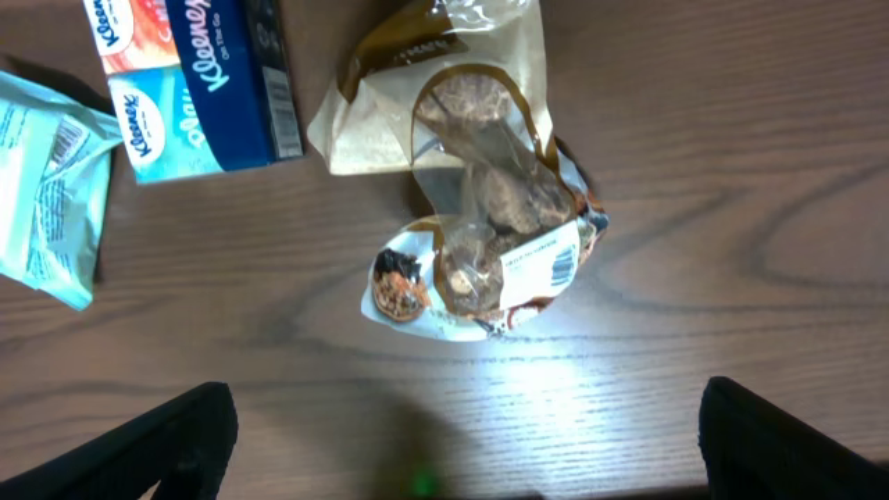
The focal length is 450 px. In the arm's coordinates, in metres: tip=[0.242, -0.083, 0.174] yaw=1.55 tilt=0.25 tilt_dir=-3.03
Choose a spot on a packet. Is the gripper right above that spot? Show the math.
Packet: at (60, 136)
Going straight down, the gripper lands at: (455, 270)
Offset right in the picture ≈ -0.220 m
Offset up in the picture ≈ 0.061 m
Picture right, in the arm's axes = (cos(yaw), sin(yaw)) = (cos(1.55), sin(1.55)) = (0.021, 1.000)
Picture up, in the arm's axes = (-sin(yaw), cos(yaw)) = (-1.000, 0.021)
Move = offset right · picture right + offset up · picture up = -0.220 · (0.021, 1.000) + 0.061 · (-1.000, 0.021) = (-0.066, -0.219) m
Target = tip + move = (0.242, -0.083) + (-0.066, -0.219) = (0.176, -0.302) m
Length of the move = √((-0.066)² + (-0.219)²) = 0.229 m
Lined up (within 0.02 m)? 0.229 ≥ 0.02, so no
